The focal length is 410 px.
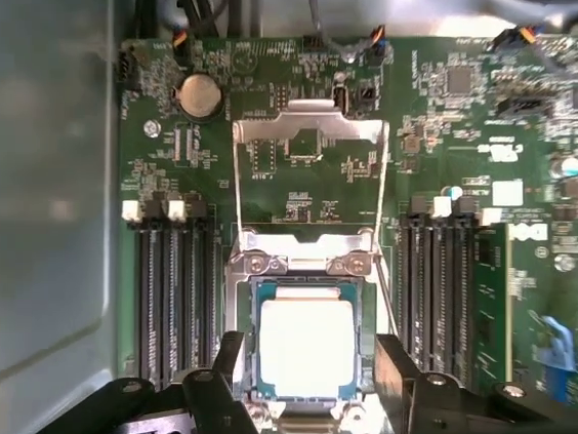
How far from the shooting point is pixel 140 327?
18.6cm

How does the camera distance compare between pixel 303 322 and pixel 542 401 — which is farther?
pixel 303 322

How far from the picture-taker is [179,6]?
208 millimetres

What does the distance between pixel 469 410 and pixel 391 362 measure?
38 millimetres

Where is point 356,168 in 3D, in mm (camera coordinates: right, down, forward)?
(31, -23, 192)

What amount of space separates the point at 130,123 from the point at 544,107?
191 mm

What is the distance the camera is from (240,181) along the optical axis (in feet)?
0.629

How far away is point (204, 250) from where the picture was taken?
0.188 meters

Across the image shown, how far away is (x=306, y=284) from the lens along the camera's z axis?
0.605ft

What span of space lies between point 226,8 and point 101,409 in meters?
0.190

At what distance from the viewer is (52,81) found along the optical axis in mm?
142

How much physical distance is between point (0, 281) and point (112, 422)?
0.178 ft

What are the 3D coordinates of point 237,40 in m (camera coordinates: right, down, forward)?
(-0.025, -0.085, 0.194)

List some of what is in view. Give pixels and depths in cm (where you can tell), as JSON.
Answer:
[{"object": "round coin battery", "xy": [198, 94], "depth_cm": 18.7}, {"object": "cpu cover", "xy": [258, 124]}, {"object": "green circuit board", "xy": [462, 115], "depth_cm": 19.3}]

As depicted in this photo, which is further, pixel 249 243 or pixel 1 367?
pixel 249 243

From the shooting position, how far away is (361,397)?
186 millimetres

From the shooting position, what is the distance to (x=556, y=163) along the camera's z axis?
0.626 feet

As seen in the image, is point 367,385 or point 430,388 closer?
point 430,388
